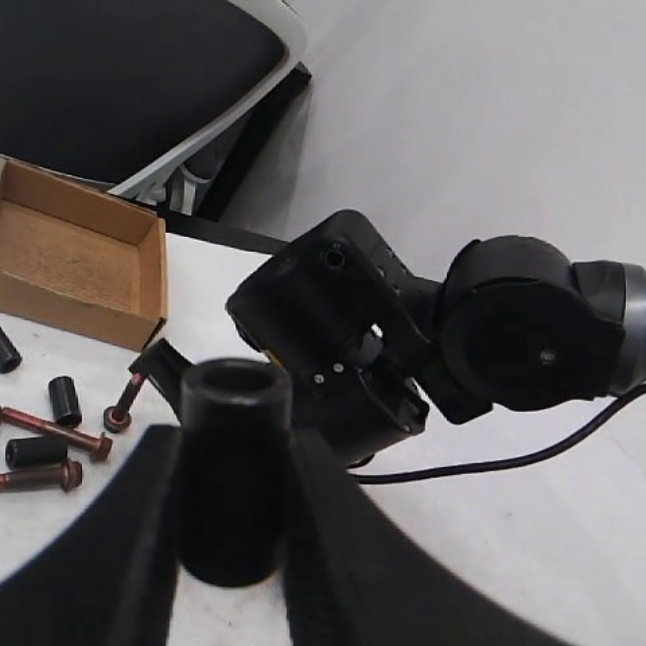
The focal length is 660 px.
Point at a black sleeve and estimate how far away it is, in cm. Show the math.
Location: (236, 518)
Opposite edges: (222, 586), (239, 359)
Apparent span = √((239 − 222)² + (586 − 359)²) = 228 px
True span ≈ 3.7 cm
Depth = focal length × true span / apparent span = 660 × 3.7 / 228 = 10.7 cm
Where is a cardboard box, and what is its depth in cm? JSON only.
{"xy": [57, 308], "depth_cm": 49.7}
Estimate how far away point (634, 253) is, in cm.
82.4
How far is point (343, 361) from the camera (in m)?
0.311
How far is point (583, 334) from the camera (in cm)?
28.2
